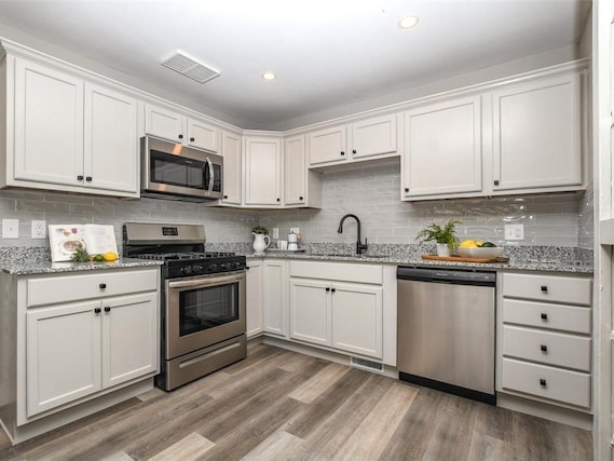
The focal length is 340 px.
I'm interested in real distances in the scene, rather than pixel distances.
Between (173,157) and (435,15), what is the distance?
214 centimetres

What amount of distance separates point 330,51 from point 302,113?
131 cm

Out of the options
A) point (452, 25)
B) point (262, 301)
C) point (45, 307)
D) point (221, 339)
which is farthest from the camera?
point (262, 301)

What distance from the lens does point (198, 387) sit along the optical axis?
7.87 ft

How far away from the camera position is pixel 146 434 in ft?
5.92

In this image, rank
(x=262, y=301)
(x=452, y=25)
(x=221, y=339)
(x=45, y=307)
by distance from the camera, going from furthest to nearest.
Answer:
(x=262, y=301) > (x=221, y=339) > (x=452, y=25) > (x=45, y=307)

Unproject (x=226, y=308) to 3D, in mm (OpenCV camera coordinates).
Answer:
(-685, 654, 2812)

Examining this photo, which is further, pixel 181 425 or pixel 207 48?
pixel 207 48

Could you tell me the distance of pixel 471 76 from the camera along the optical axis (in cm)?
291

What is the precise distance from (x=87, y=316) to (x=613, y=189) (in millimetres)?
2406

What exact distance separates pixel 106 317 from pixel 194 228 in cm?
137

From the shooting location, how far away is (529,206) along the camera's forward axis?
2.64 metres

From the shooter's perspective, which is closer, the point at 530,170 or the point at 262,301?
the point at 530,170

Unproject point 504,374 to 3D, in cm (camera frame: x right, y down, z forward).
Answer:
(123, 90, 216)

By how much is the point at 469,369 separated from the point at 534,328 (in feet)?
1.55

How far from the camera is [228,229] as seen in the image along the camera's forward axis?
3713 millimetres

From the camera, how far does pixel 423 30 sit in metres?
2.30

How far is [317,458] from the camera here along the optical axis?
1.65 m

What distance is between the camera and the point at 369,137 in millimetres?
3051

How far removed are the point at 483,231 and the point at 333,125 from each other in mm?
1620

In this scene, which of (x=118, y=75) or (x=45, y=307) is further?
(x=118, y=75)

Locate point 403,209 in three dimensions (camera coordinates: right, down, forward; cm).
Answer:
(89, -19, 317)

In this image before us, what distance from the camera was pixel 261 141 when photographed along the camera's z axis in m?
3.55
